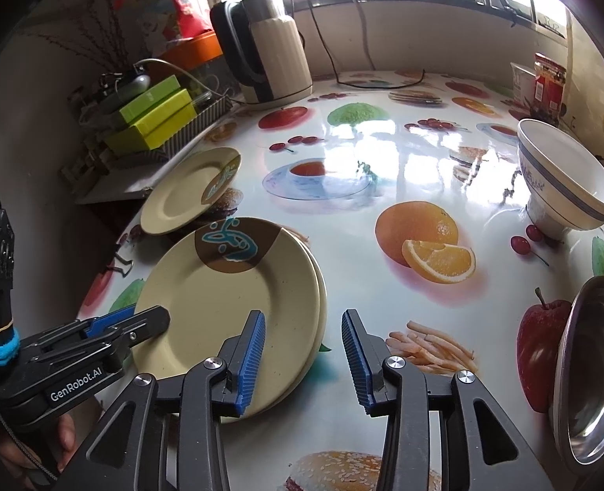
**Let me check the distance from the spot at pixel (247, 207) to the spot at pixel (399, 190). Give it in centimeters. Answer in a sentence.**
A straight line from the spot at pixel (247, 207) to the spot at pixel (399, 190) would be 14.3 centimeters long.

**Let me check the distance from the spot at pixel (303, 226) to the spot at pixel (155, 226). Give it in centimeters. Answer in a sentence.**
A straight line from the spot at pixel (303, 226) to the spot at pixel (155, 226) would be 17.1 centimeters long.

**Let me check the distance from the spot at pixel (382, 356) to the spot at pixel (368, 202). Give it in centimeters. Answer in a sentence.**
A straight line from the spot at pixel (382, 356) to the spot at pixel (368, 202) would be 14.0 centimeters long.

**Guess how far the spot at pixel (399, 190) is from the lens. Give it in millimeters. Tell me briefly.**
The depth of the spot at pixel (399, 190) is 193 millimeters.

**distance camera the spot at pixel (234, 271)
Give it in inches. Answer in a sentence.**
The camera is separated from the spot at pixel (234, 271) by 6.6 inches.

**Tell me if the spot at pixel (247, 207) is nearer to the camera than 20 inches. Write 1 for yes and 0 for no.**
1

